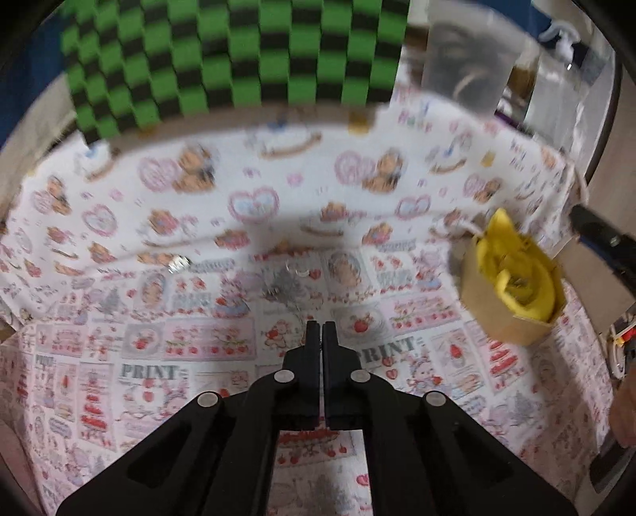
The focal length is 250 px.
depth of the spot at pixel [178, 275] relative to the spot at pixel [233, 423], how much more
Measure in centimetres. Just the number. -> 13.1
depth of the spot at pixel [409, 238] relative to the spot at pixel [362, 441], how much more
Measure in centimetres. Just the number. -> 10.7
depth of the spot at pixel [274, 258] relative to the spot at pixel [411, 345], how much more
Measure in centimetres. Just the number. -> 4.3
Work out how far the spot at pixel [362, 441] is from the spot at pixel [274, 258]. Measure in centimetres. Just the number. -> 16.3
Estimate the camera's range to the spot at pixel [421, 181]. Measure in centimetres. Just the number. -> 17.8
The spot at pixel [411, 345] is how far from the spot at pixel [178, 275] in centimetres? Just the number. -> 20.4
